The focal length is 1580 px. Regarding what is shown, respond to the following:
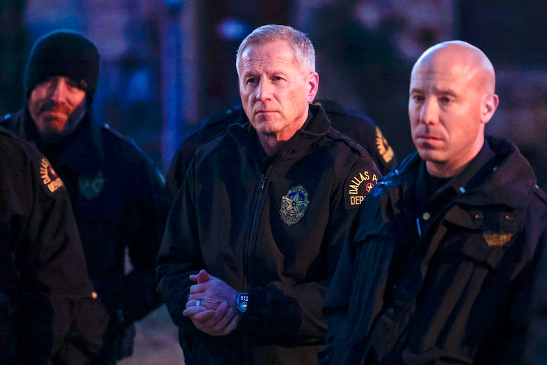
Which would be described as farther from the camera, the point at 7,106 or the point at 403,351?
the point at 7,106

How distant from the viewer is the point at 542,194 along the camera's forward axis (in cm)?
356

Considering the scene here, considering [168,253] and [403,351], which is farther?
[168,253]

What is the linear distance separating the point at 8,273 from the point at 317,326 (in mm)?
1239

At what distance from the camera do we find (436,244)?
140 inches

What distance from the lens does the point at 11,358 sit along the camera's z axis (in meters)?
5.39

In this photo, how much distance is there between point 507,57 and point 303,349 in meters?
5.92

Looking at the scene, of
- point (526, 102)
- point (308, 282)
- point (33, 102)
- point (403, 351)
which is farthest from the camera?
point (526, 102)

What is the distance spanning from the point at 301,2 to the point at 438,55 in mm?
7731

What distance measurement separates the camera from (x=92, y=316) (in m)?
6.10

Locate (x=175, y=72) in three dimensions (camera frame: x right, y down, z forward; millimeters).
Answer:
(-750, -841, 12078)

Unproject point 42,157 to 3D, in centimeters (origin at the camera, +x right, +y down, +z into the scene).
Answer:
(-84, -9, 570)

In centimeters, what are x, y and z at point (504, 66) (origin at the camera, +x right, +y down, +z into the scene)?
(153, -77, 1044)

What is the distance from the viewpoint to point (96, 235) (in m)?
6.46

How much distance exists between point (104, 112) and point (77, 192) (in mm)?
5456

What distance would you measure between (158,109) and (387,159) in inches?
223

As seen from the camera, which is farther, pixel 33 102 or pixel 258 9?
pixel 258 9

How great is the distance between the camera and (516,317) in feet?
11.1

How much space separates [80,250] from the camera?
19.1ft

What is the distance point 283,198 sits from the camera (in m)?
4.84

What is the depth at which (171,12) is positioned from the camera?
39.6 ft

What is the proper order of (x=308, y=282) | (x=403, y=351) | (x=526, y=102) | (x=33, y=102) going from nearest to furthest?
(x=403, y=351)
(x=308, y=282)
(x=33, y=102)
(x=526, y=102)

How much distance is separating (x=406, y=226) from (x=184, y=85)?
8497 millimetres
